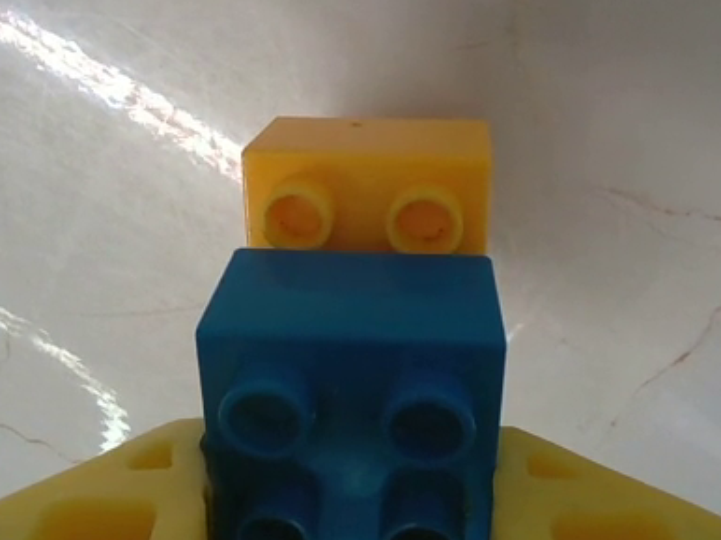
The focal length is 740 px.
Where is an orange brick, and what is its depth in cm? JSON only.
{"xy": [367, 174], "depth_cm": 9.1}
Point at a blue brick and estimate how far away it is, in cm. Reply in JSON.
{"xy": [355, 389], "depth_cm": 7.4}
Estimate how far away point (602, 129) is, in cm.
14.1
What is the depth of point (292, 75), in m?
0.147
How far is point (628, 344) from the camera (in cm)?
16.1
